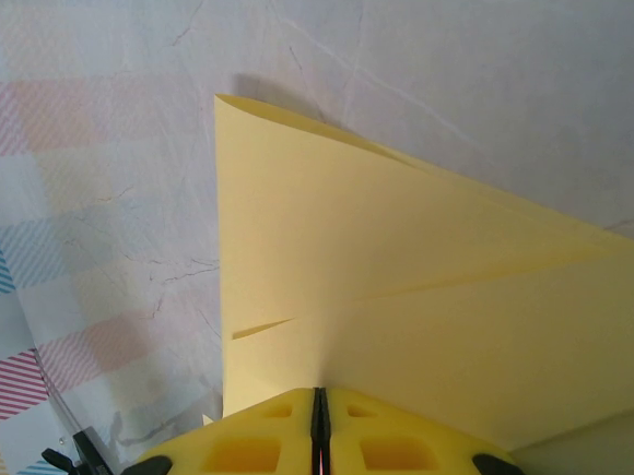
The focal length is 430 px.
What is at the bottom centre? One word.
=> Gripper
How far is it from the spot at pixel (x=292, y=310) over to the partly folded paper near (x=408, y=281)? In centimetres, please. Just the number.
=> 3.2
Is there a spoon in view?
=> No, there isn't.
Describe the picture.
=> A yellow robot gripper is over a folded yellow sheet of paper, which lies on a pale surface with a faint coloured check pattern at the left.
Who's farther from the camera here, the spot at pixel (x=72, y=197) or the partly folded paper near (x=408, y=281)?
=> spot at pixel (x=72, y=197)
